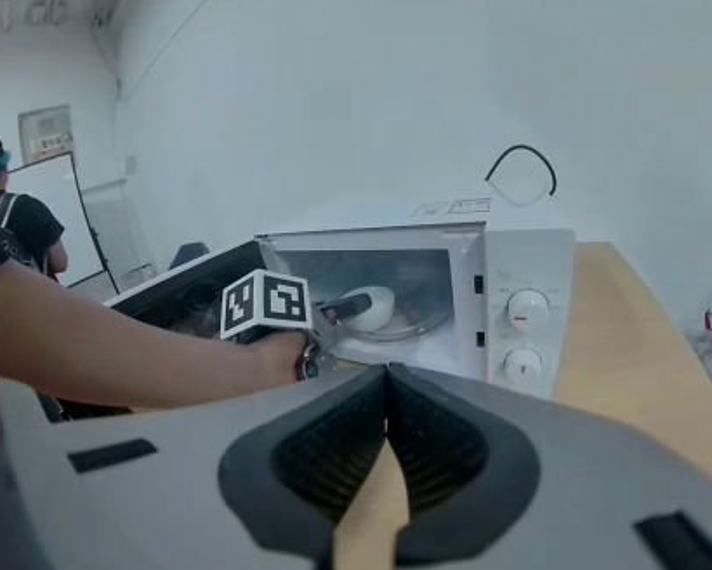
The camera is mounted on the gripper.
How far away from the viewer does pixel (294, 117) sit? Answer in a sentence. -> Pixel (294, 117) has a depth from the camera of 0.827 m.
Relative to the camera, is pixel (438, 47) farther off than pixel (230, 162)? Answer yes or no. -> no
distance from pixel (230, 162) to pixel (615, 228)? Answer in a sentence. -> The segment joining pixel (230, 162) and pixel (615, 228) has a length of 1.508 m.
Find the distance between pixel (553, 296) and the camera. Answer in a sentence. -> The camera is separated from pixel (553, 296) by 0.199 m.
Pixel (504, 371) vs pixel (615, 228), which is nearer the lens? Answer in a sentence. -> Of pixel (504, 371) and pixel (615, 228), the one in front from the camera's view is pixel (504, 371).
